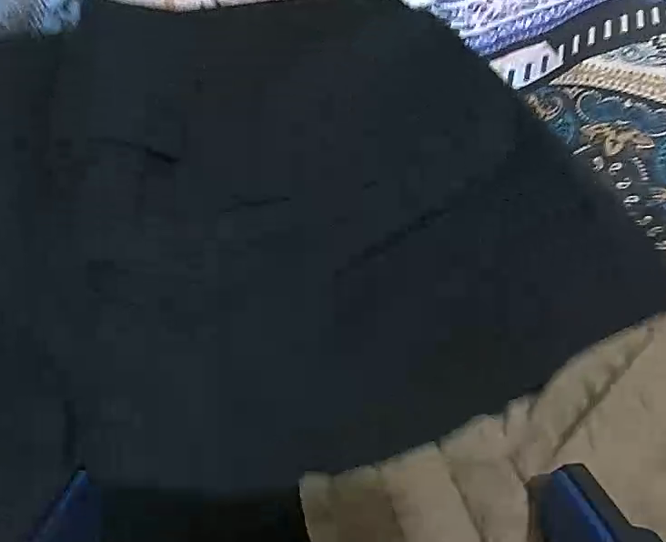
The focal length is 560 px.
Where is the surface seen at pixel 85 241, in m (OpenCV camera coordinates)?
(-0.090, -0.012, 0.190)

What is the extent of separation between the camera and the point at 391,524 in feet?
0.361

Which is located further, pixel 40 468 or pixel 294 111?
pixel 294 111

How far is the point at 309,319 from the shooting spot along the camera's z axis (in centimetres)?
18.4

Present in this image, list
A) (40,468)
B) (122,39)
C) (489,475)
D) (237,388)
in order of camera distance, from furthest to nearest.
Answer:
(122,39), (237,388), (40,468), (489,475)

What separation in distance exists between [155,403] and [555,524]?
0.399 feet

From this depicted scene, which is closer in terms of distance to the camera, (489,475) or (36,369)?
(489,475)

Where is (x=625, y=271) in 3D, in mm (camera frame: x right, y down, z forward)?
(98, -2, 169)

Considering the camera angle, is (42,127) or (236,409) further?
(42,127)

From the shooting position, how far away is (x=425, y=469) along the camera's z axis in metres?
0.116

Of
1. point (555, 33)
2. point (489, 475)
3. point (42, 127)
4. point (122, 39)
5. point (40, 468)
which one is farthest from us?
point (555, 33)

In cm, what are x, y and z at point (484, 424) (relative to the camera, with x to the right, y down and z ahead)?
(3.5, 3.5, 12.1)

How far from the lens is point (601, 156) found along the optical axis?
218mm

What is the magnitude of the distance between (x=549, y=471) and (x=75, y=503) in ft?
0.314

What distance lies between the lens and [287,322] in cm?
18.4

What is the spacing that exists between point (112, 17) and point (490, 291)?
0.699 feet

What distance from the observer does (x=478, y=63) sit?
0.802ft

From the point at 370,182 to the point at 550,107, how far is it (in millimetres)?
104

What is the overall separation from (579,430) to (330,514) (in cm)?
5.9

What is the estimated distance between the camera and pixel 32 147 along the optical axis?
8.01 inches

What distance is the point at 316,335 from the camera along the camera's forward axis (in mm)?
181

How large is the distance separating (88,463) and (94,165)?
0.116 metres

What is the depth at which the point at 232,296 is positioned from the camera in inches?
7.40
